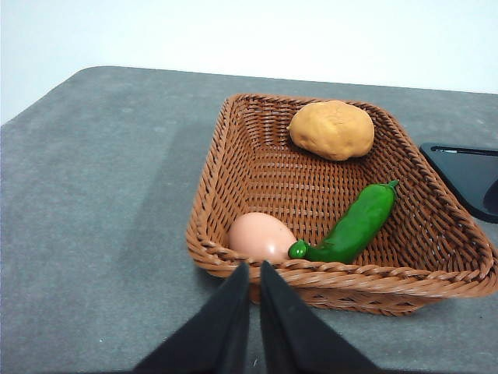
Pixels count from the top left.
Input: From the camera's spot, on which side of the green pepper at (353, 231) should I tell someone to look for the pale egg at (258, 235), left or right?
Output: Left
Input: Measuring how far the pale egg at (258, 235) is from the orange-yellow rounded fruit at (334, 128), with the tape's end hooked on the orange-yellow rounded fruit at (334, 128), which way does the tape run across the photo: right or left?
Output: Left
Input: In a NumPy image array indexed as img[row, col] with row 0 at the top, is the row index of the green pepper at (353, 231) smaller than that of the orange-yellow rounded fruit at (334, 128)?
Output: No
